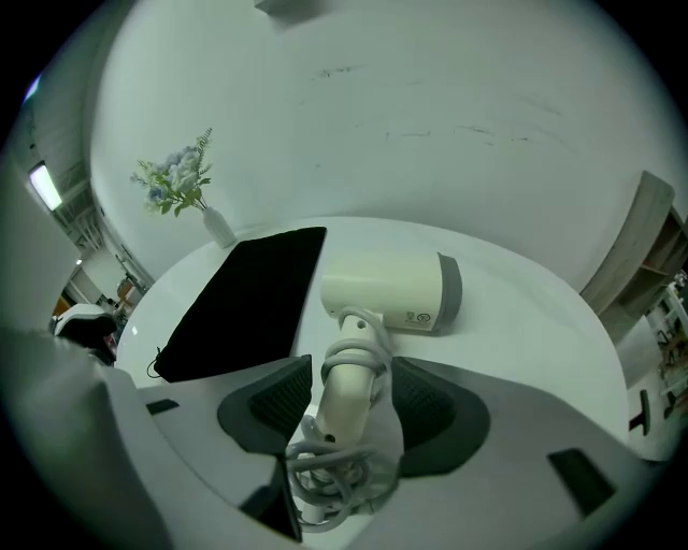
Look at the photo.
is the spot at (455,144) behind the spot at (404,406) depth-wise
Reply YES or NO.
YES
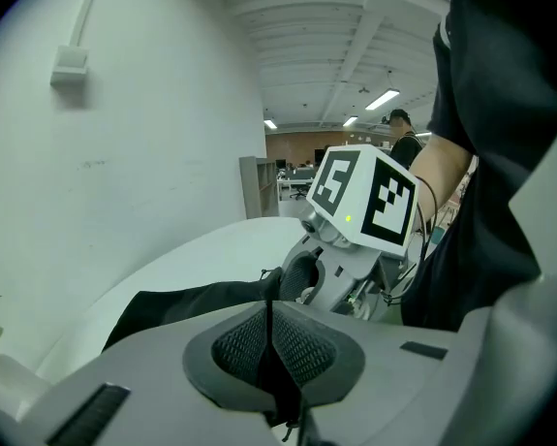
is the spot at (237,266) behind the spot at (241,209) depth-wise
Reply YES or NO.
NO
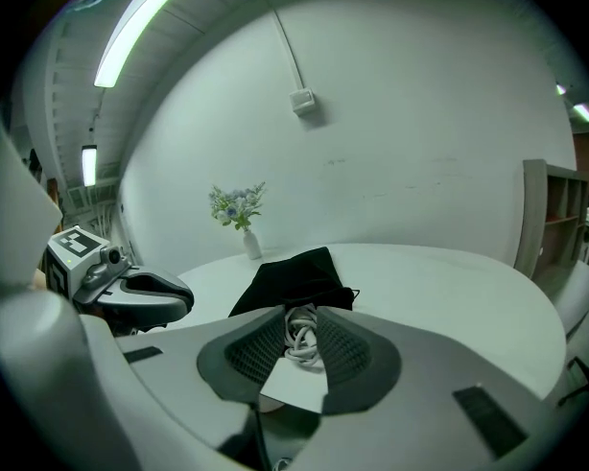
is the spot at (176,146) behind the spot at (370,142) depth-wise
Reply YES or NO.
YES
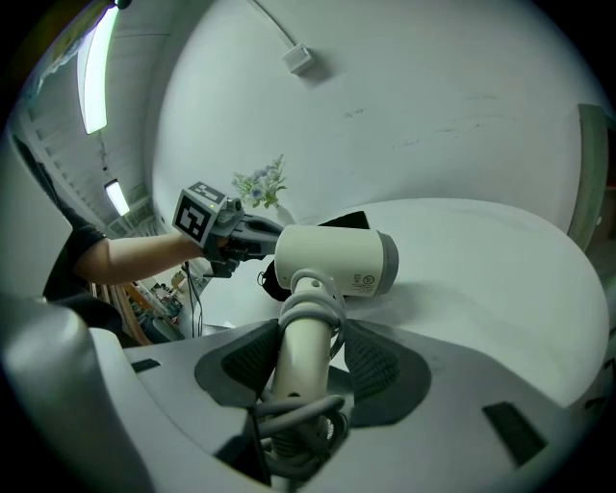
is the spot at (225,133) behind the spot at (295,359) depth-wise
Reply YES or NO.
YES
